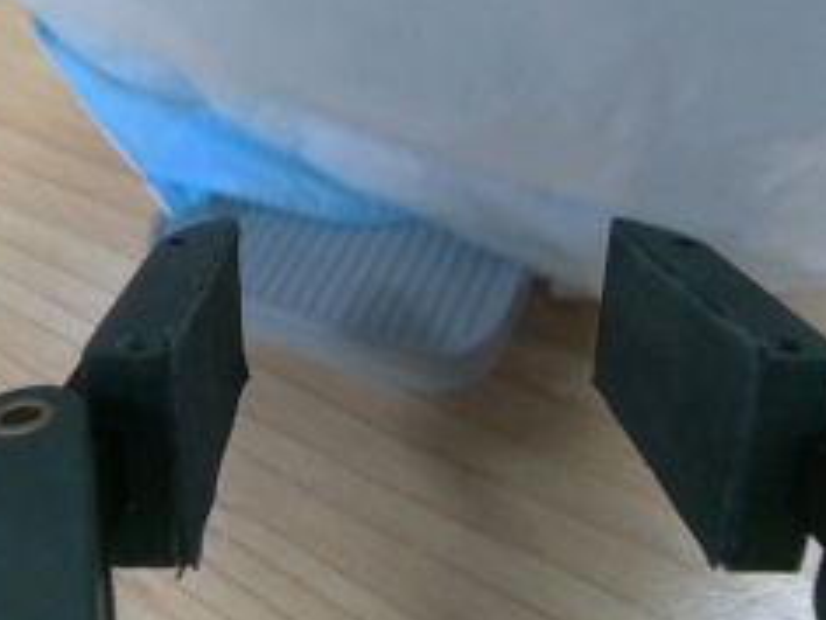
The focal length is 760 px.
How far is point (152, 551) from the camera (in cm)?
7.3
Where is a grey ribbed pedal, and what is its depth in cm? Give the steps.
Position in the image: (390, 299)
Edges: (310, 355), (353, 226)
Span in the image = sqrt((353 - 310)**2 + (355 - 226)**2) = 136 px
True span ~ 2.3 cm
Depth = focal length * true span / span in the image = 760 * 2.3 / 136 = 12.9 cm
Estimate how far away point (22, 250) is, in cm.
18.3
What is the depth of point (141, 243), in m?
0.179
